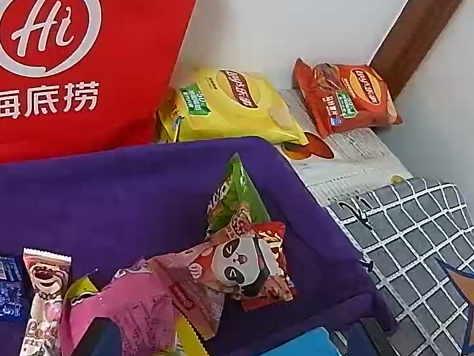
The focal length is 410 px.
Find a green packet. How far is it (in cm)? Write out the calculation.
Pixel: (236, 193)
Edges: (207, 210), (254, 186)
Size in pixels = √((254 − 207)² + (210 − 186)²) = 53 px
Actual size ≈ 4.6 cm
Depth = focal length × actual size ÷ size in pixels = 410 × 4.6 ÷ 53 = 35.6 cm
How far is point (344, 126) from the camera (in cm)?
56.5
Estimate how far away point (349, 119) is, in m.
0.562
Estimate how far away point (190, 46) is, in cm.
45.2
